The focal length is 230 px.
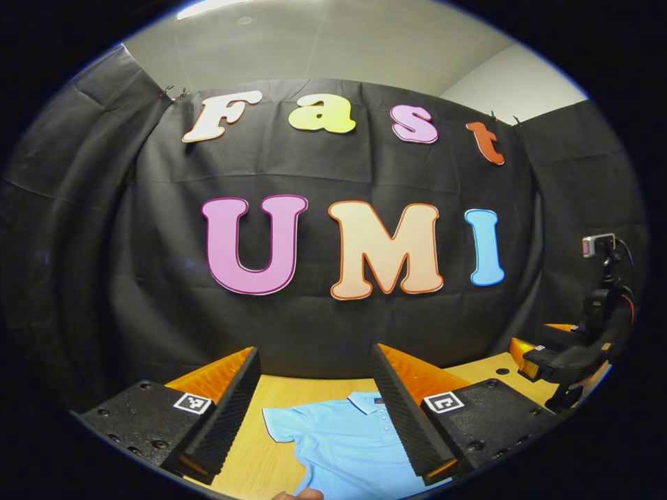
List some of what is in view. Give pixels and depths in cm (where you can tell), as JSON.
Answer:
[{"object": "shirt", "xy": [353, 444]}, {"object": "cloth wall", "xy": [318, 333], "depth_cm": 57.2}, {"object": "table", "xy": [276, 392], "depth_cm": 47.3}]

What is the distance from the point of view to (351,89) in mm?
711

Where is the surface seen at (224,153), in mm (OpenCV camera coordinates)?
(-367, -381, 626)

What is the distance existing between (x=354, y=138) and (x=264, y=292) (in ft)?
2.043

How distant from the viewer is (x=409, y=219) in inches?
24.25

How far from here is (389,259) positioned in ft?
1.951

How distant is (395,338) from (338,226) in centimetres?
40.1

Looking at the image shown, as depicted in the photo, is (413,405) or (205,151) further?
(205,151)

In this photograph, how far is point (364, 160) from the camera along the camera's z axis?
0.649m

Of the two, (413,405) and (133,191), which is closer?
(413,405)

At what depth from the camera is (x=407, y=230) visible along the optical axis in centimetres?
61.0

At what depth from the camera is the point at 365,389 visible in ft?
1.680

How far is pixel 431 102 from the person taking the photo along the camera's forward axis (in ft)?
2.334

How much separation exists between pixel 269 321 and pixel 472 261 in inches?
25.35

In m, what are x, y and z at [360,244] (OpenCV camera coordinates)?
(0.074, -0.016, 0.594)

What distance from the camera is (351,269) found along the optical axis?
1.917 ft

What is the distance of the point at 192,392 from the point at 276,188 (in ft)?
2.017

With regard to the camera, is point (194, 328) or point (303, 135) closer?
point (194, 328)
